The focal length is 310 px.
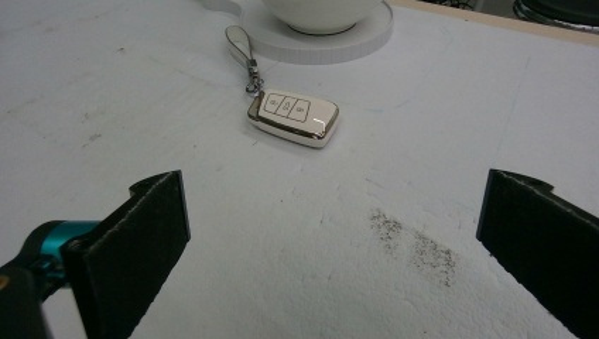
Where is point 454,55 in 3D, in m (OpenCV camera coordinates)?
(0.148, -0.109, 0.290)

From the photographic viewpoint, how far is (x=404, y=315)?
14.1 centimetres

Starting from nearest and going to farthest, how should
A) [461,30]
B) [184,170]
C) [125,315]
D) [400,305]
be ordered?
[125,315], [400,305], [184,170], [461,30]

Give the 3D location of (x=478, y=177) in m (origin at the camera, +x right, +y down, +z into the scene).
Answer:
(0.114, 0.004, 0.193)

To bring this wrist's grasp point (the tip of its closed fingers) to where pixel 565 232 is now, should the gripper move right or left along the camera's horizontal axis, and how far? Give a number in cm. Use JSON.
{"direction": "right", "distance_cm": 5.0}

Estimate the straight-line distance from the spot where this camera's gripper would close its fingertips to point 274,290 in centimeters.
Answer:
6.8

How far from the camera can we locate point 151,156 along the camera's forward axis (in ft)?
0.713

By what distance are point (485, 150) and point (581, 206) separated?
0.195ft

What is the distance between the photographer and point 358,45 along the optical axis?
0.287 meters

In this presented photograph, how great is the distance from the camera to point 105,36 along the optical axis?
353 millimetres

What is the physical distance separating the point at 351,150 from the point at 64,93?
26.4cm

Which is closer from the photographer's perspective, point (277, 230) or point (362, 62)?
point (277, 230)

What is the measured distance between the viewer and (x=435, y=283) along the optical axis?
0.494 feet

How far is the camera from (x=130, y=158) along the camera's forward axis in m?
0.216

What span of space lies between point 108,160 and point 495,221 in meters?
0.232

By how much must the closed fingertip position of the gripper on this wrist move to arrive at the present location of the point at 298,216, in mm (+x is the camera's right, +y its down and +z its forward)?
(-9, 19, 67)

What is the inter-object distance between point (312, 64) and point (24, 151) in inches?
9.55

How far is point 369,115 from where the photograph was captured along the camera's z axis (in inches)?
9.36

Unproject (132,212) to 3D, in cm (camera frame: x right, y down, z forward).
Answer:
(-3.6, 0.9, 6.6)

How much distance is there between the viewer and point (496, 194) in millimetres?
86

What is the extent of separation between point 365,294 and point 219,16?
0.357 meters

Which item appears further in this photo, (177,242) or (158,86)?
(158,86)

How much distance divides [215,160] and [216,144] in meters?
0.015

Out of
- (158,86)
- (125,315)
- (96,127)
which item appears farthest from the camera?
(158,86)

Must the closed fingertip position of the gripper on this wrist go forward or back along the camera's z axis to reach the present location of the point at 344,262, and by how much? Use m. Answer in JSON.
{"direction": "forward", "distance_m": 0.047}

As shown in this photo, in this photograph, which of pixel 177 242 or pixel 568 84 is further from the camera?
pixel 568 84

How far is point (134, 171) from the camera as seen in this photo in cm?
20.8
